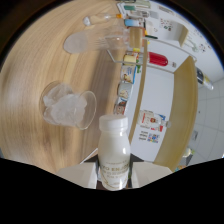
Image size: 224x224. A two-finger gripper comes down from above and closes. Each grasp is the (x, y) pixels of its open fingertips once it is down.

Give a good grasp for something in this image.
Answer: [[64, 131], [77, 82]]

